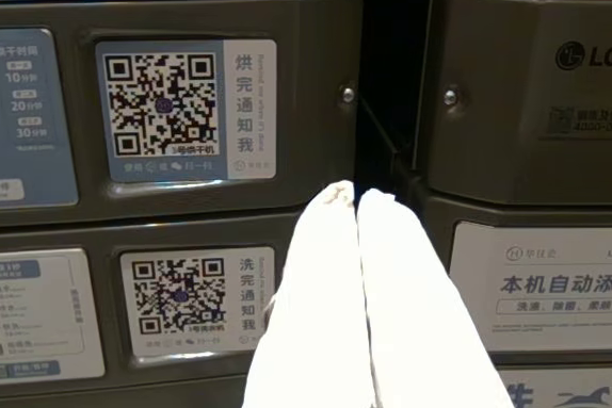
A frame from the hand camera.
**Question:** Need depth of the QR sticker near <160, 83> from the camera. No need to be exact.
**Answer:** around 0.40 metres

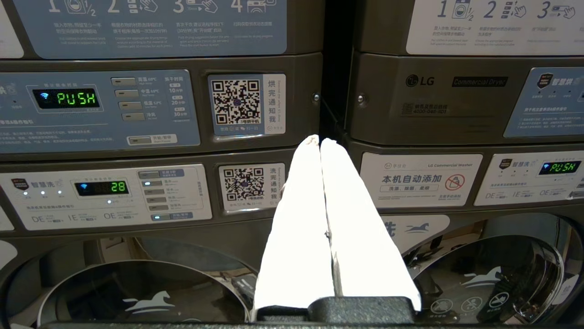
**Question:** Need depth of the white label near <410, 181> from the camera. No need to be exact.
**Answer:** around 0.49 metres

